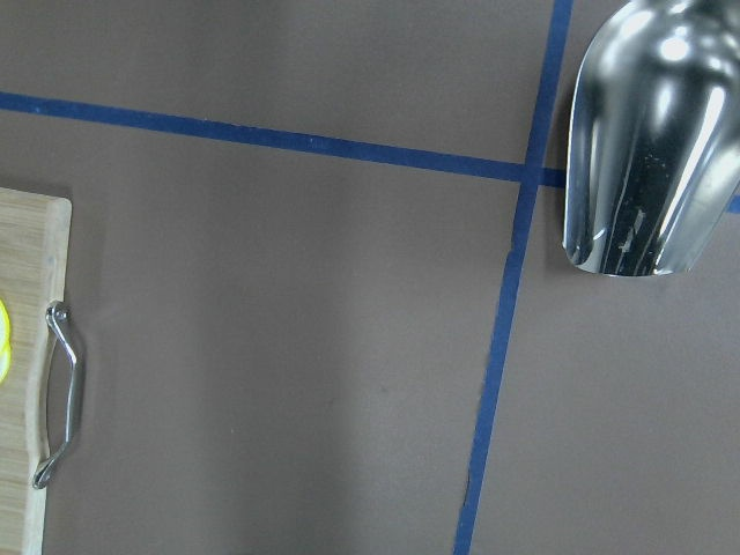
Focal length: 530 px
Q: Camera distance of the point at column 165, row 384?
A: Approximately 33.0 centimeters.
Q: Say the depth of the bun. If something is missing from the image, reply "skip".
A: skip
